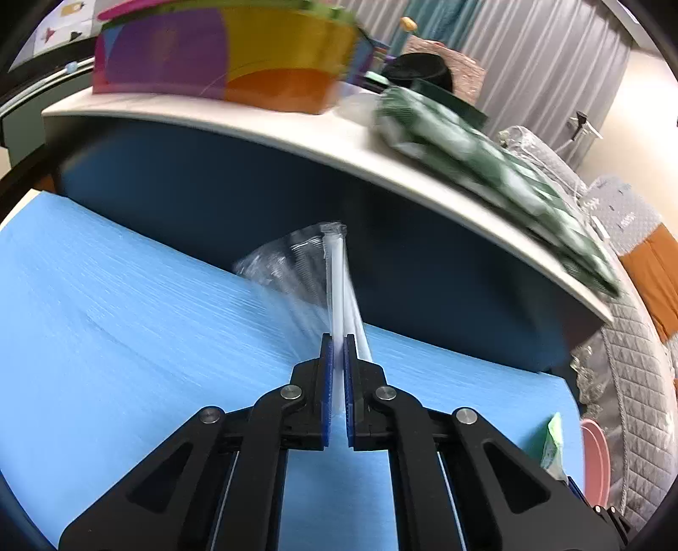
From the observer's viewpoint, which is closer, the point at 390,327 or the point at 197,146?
the point at 197,146

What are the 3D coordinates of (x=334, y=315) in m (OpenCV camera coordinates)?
(-0.002, 0.018, 0.118)

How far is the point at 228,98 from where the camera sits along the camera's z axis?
12.1 cm

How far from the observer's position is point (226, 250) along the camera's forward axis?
0.15 meters

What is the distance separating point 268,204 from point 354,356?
86 millimetres

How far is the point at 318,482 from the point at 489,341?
0.502 ft

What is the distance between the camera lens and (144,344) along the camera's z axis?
11.6cm

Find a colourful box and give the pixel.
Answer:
[220,55]

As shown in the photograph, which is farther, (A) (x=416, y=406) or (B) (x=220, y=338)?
(B) (x=220, y=338)

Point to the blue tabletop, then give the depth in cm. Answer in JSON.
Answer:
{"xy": [126, 360], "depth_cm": 10.5}

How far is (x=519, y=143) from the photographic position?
1067mm

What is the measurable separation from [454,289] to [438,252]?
2.9cm

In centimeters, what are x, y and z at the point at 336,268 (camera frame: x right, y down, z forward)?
(-0.1, -0.3, 11.8)

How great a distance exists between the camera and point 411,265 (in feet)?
0.45

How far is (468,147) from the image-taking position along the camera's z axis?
0.364ft

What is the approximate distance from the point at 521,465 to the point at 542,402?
0.711 feet

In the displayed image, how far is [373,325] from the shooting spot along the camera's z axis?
0.573 feet

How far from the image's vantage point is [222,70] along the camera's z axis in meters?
0.11

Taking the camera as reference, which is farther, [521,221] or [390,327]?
[390,327]
